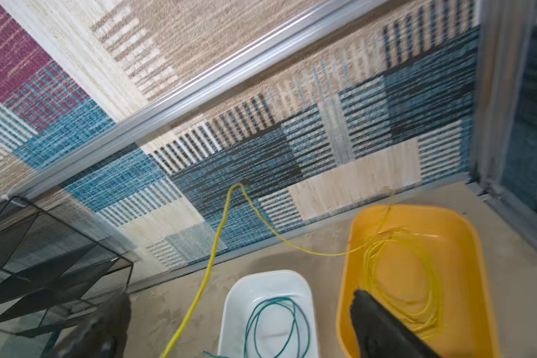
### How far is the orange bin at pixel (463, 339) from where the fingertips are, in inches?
15.5 in

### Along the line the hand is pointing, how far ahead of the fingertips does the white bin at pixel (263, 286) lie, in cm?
25.5 cm

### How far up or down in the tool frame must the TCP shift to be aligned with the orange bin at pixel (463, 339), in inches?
down 9.2 in

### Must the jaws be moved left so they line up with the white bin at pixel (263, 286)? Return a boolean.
false

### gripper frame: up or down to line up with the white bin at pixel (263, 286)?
down

